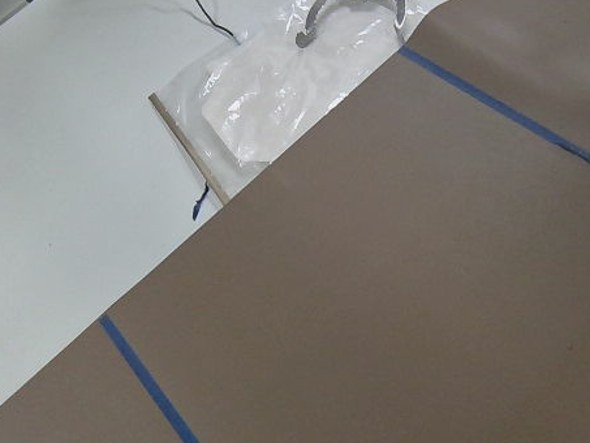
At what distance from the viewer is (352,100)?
0.622 m

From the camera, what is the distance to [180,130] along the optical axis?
0.812 meters

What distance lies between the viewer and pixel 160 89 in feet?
2.834

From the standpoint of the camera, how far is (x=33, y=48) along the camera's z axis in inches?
39.47

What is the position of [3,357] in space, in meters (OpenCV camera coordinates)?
(-0.334, 0.157, 0.717)

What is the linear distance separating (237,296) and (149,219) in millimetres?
256

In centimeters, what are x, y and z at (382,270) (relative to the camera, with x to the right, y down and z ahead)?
(7.5, 4.2, 51.7)

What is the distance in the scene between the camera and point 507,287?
0.477 meters

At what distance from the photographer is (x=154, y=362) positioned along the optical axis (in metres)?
0.536

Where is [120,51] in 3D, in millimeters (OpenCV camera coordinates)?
(-261, -255, 937)

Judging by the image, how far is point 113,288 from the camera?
72.1cm

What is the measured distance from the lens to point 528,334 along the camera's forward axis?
453mm

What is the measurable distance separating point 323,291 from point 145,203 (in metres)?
0.336

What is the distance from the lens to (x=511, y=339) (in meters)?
0.455

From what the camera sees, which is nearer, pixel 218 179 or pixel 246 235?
pixel 246 235

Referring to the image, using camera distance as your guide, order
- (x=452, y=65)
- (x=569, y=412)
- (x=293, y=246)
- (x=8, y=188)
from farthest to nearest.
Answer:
(x=8, y=188), (x=452, y=65), (x=293, y=246), (x=569, y=412)

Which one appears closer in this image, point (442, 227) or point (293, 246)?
point (442, 227)

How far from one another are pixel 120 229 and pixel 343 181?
32.3 centimetres

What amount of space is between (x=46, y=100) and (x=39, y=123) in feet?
0.138

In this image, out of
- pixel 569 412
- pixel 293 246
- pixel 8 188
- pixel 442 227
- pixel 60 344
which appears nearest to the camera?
pixel 569 412

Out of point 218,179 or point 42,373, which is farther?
point 218,179

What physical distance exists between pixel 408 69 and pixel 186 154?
12.43 inches

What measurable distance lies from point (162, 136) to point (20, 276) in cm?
24.9
